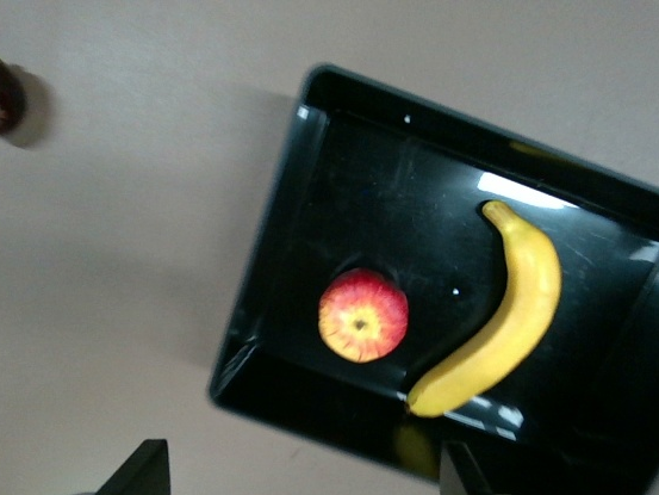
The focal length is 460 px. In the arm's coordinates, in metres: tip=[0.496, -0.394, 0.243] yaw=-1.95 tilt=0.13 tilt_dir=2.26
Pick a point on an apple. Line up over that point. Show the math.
Apple: at (362, 307)
Going straight down, the gripper lands at: (335, 326)
Error right in the image ~ 0.020 m
Error up in the image ~ 0.014 m
Image right, in the arm's axes = (cos(yaw), sin(yaw)) = (cos(-1.95), sin(-1.95)) = (-0.370, -0.929)
Image up, in the arm's axes = (-sin(yaw), cos(yaw)) = (0.929, -0.370)
Move = error right * image right + error up * image up = 0.020 * (-0.370, -0.929) + 0.014 * (0.929, -0.370) = (0.006, -0.024) m
Target = tip + move = (0.496, -0.394) + (0.006, -0.024) = (0.502, -0.418) m
Distance to move = sqrt(0.006**2 + (-0.024)**2) = 0.025 m
Already lined up (within 0.02 m)? 0.025 >= 0.02, so no
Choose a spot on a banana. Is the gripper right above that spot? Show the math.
Banana: at (522, 319)
Going straight down, the gripper lands at: (335, 326)
Error right in the image ~ 0.143 m
Error up in the image ~ -0.002 m
Image right, in the arm's axes = (cos(yaw), sin(yaw)) = (cos(-1.95), sin(-1.95)) = (-0.370, -0.929)
Image up, in the arm's axes = (-sin(yaw), cos(yaw)) = (0.929, -0.370)
Move = error right * image right + error up * image up = 0.143 * (-0.370, -0.929) + (-0.002) * (0.929, -0.370) = (-0.055, -0.132) m
Target = tip + move = (0.496, -0.394) + (-0.055, -0.132) = (0.441, -0.526) m
Distance to move = sqrt((-0.055)**2 + (-0.132)**2) = 0.143 m
Lined up (within 0.02 m)? 0.143 >= 0.02, so no
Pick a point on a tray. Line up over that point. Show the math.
Tray: at (386, 175)
Going straight down, the gripper lands at: (335, 326)
Error right in the image ~ 0.041 m
Error up in the image ~ 0.109 m
Image right, in the arm's axes = (cos(yaw), sin(yaw)) = (cos(-1.95), sin(-1.95)) = (-0.370, -0.929)
Image up, in the arm's axes = (-sin(yaw), cos(yaw)) = (0.929, -0.370)
Move = error right * image right + error up * image up = 0.041 * (-0.370, -0.929) + 0.109 * (0.929, -0.370) = (0.086, -0.078) m
Target = tip + move = (0.496, -0.394) + (0.086, -0.078) = (0.582, -0.472) m
Distance to move = sqrt(0.086**2 + (-0.078)**2) = 0.116 m
Already lined up (within 0.02 m)? 0.116 >= 0.02, so no
